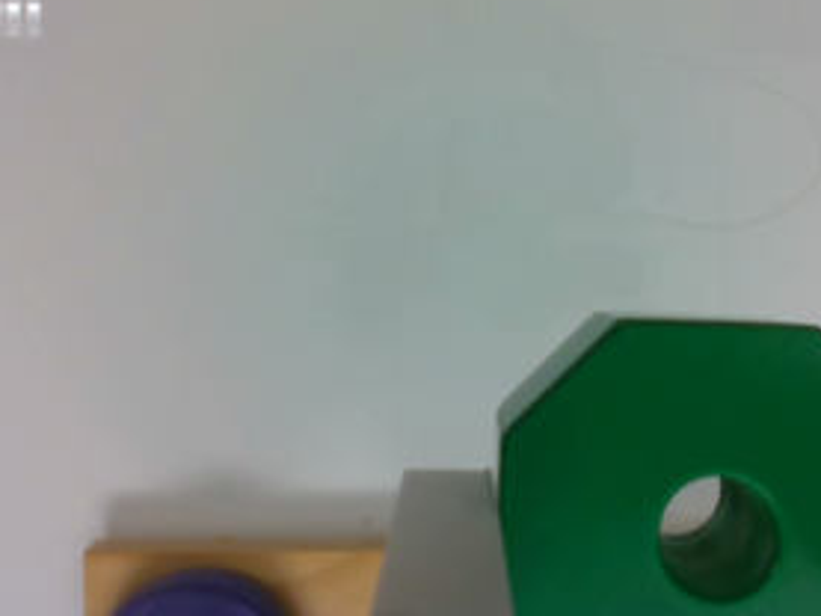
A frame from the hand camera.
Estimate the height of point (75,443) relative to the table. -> Its height is 0.000 metres.
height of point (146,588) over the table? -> It's 0.030 metres up.
